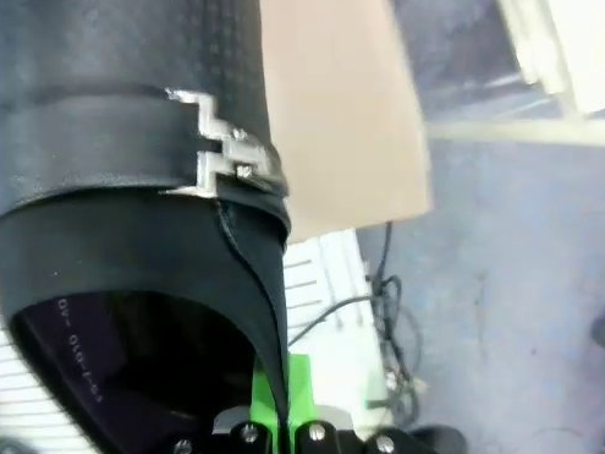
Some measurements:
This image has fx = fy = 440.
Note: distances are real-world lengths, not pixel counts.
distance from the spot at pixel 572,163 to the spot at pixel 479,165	36 centimeters
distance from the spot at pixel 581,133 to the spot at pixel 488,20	70 centimeters
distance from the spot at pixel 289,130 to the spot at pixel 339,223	10 centimeters
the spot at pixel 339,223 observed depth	42 centimeters
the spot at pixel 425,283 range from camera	140 centimeters
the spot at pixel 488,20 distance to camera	115 centimeters
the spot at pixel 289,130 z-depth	39 centimeters
